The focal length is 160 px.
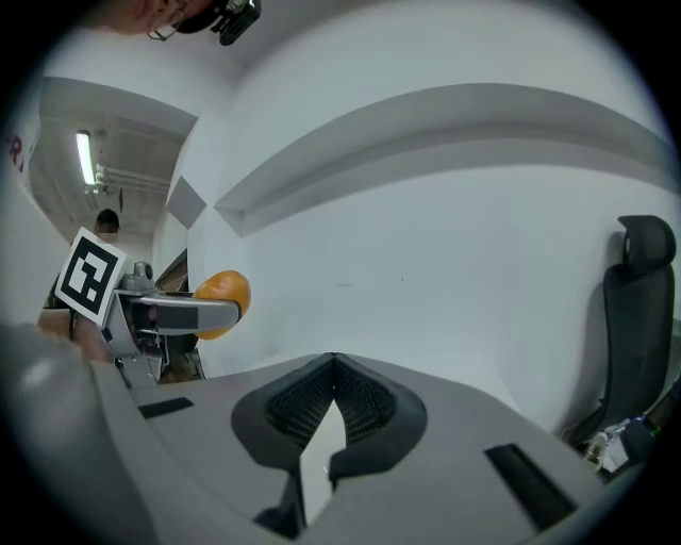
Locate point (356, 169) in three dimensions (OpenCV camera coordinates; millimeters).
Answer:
(57, -345, 488)

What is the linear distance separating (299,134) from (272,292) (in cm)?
60.0

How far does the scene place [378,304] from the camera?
46.2 cm

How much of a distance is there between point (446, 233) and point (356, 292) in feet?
1.004

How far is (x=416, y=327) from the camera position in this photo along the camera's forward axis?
0.412 meters

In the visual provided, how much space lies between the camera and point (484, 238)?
1.081 feet

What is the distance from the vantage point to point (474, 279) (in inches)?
13.56

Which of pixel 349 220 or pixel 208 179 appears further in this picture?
pixel 208 179

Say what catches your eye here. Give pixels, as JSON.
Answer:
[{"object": "potato", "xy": [223, 296]}]

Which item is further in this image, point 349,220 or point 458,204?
point 349,220

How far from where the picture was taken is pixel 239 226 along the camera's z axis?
788mm

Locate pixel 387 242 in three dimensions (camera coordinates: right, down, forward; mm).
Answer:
(138, -86, 450)

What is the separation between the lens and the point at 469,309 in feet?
1.142

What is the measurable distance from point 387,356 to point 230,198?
2.992 ft

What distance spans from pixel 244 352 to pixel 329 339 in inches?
21.21

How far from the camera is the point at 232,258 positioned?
0.745 meters

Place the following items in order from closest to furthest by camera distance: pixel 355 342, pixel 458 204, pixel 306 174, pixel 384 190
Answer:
pixel 458 204 < pixel 384 190 < pixel 355 342 < pixel 306 174

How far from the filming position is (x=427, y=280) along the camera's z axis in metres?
0.401
